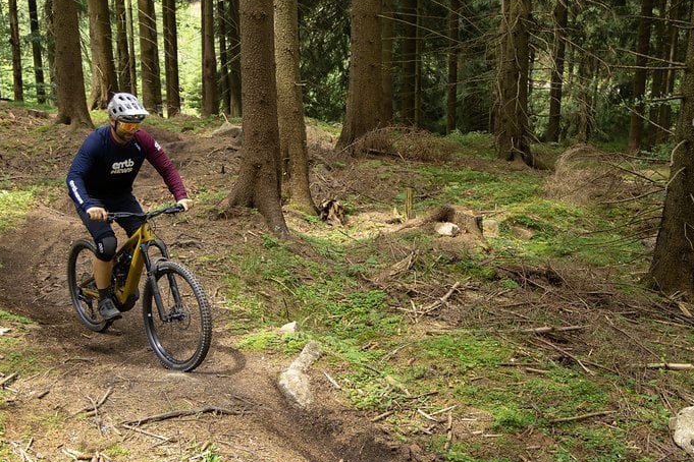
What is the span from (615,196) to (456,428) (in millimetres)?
8047

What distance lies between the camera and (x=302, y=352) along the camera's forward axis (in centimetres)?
687

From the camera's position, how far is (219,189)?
1264 centimetres

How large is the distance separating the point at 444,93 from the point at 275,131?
1818 centimetres

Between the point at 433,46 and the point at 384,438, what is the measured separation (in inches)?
849

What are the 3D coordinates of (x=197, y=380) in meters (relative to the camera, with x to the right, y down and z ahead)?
(-1.37, 1.39, 6.39)

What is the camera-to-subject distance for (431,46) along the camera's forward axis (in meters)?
25.3

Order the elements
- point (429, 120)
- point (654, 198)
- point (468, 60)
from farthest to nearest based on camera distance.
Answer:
point (429, 120) → point (468, 60) → point (654, 198)

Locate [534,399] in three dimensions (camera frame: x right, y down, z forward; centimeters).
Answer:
(179, 161, 616)

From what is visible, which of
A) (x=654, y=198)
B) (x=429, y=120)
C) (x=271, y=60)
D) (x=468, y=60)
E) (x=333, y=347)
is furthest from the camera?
(x=429, y=120)

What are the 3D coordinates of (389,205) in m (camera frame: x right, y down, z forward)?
(0.84, -0.49, 12.71)

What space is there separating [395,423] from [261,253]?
3918 mm

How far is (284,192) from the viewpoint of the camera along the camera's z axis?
1176cm

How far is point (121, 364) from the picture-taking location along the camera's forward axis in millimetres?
6791

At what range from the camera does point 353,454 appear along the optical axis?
5.61 m

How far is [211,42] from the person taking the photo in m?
24.0

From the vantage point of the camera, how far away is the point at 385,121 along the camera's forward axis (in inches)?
672

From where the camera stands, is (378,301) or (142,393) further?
(378,301)

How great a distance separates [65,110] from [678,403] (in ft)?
53.3

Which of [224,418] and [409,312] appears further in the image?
[409,312]

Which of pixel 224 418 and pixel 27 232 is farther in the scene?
pixel 27 232

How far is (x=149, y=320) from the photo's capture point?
7.08 m

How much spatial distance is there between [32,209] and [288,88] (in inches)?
183
